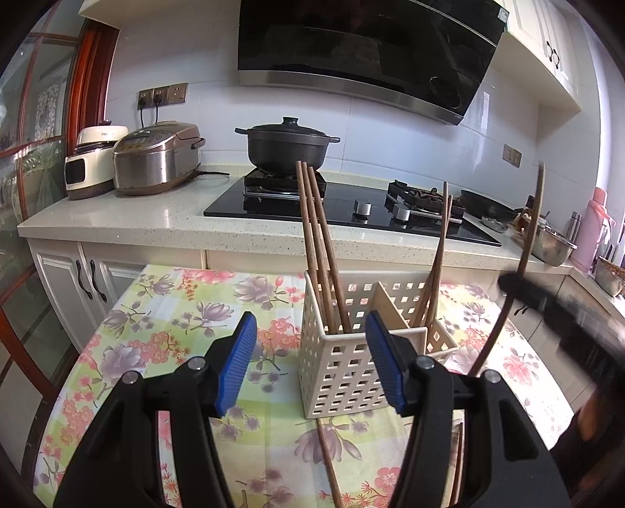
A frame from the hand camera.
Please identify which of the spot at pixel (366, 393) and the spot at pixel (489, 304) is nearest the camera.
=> the spot at pixel (366, 393)
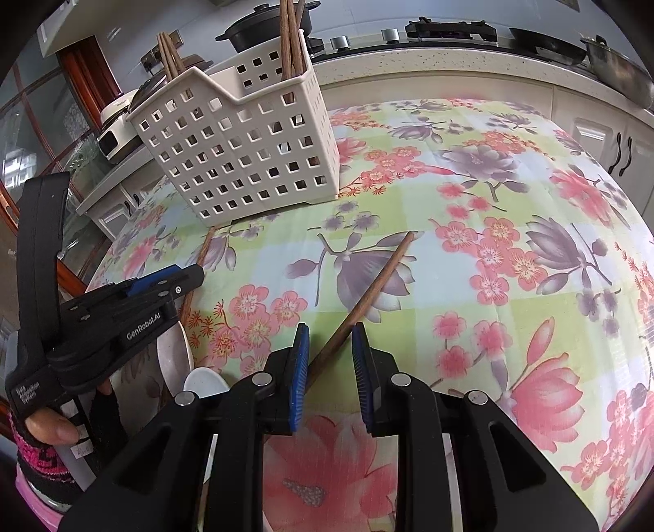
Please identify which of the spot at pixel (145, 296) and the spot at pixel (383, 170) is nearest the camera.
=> the spot at pixel (145, 296)
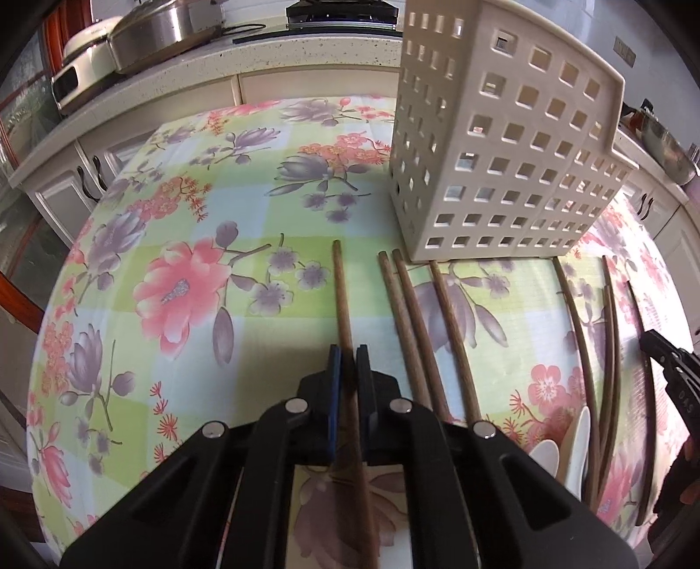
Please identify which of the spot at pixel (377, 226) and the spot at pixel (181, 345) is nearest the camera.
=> the spot at pixel (181, 345)
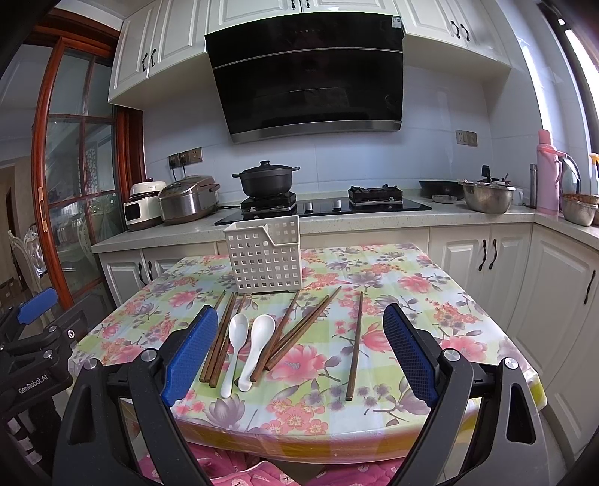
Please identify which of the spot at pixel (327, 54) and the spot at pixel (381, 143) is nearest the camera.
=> the spot at pixel (327, 54)
